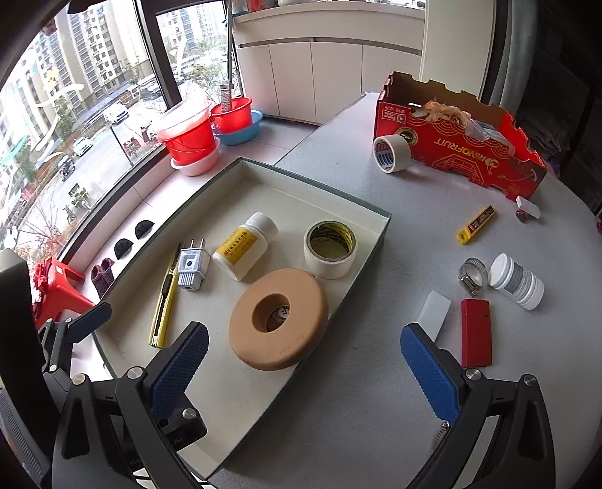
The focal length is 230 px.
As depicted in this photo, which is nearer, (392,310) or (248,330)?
(248,330)

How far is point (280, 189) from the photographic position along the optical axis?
0.917 feet

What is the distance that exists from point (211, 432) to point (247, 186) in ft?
0.937

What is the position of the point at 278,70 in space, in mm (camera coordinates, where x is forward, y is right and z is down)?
(1054, -149, -1117)

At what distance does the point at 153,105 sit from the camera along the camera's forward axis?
979 mm

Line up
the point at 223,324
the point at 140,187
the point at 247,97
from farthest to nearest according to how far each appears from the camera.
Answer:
the point at 247,97 → the point at 140,187 → the point at 223,324

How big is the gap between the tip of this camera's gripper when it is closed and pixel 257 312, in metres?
0.064

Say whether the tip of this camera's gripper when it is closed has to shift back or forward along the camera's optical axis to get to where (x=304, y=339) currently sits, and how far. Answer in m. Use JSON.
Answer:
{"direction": "forward", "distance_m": 0.024}

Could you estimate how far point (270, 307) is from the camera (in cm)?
18.7

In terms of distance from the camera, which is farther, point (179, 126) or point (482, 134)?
point (179, 126)

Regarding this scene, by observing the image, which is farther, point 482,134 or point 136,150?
point 136,150

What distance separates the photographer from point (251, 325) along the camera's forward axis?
170 mm

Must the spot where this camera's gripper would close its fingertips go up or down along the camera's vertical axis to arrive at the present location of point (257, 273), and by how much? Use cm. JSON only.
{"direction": "up", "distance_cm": 2.1}

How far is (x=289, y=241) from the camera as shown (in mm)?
241

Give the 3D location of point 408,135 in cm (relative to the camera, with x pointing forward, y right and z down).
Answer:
(27.6, 15.1, -17.5)

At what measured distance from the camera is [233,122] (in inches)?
47.32

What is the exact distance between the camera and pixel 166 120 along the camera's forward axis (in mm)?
855

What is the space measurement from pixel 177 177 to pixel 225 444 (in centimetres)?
146.6

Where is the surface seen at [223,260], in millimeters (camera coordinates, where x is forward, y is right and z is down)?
(191, -69, 3)

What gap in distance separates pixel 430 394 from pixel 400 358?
0.373 ft

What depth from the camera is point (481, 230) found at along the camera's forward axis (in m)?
0.236

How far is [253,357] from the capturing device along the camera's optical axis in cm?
15.5

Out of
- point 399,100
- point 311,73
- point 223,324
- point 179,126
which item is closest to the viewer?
point 223,324

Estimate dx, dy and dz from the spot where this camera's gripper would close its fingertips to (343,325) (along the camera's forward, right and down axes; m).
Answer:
(0.068, 0.034, 0.024)

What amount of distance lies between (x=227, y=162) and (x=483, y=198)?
131.1 cm

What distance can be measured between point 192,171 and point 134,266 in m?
1.183

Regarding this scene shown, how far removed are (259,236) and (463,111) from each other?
0.475 m
